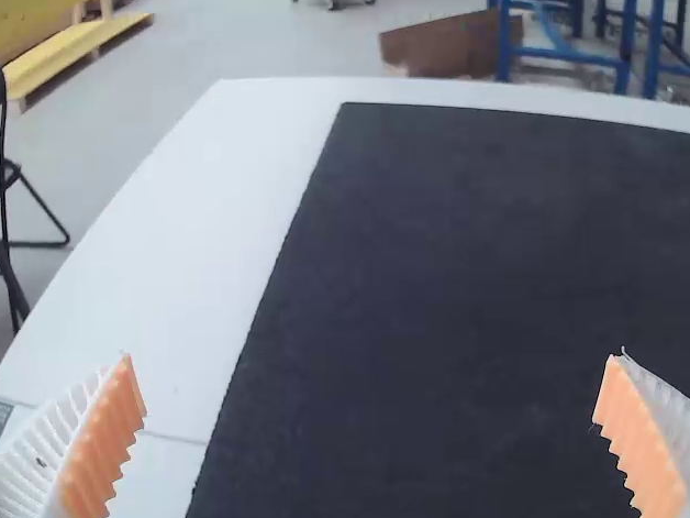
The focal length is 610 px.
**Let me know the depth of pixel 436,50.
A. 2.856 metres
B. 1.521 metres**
A.

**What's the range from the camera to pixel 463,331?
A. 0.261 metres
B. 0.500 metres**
B.

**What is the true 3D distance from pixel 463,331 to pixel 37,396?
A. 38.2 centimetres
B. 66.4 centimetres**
A.

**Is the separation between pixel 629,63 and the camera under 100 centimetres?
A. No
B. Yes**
A.

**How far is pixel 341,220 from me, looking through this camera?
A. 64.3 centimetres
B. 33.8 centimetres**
A.

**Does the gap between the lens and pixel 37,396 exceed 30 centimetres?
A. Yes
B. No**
A.

